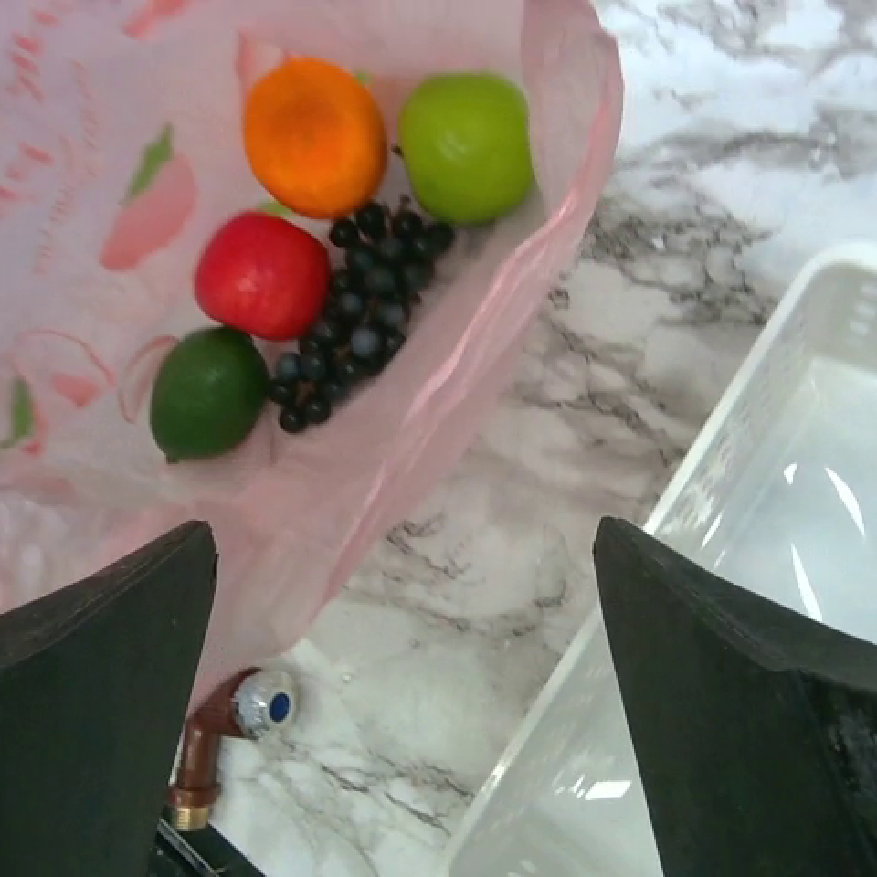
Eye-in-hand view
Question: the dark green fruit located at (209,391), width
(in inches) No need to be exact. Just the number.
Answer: 3

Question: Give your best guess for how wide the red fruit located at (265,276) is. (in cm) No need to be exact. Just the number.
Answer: 7

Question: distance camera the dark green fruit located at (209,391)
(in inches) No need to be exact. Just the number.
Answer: 15

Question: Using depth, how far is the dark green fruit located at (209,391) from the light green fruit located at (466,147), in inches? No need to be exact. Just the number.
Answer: 7

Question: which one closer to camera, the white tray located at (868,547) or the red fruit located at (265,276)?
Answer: white tray

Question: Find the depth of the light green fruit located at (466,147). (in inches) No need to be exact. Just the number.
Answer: 14

